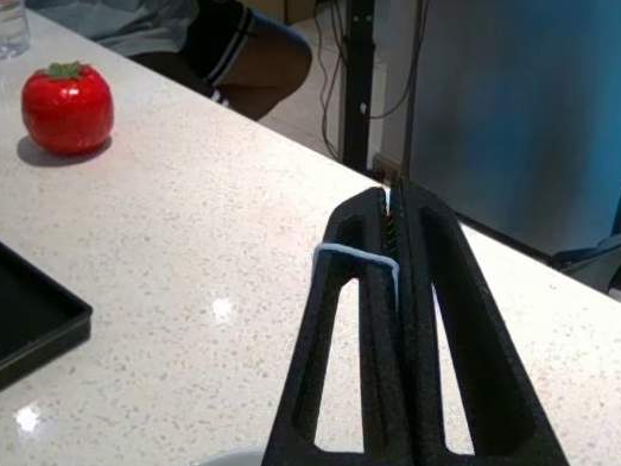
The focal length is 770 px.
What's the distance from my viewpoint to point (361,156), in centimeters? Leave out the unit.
171.7

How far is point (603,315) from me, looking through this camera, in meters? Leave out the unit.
0.480

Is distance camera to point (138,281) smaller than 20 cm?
Nope

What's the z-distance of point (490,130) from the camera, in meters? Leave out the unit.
1.818

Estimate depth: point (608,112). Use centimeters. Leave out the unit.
157.6

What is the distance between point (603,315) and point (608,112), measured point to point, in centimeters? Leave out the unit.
121.8

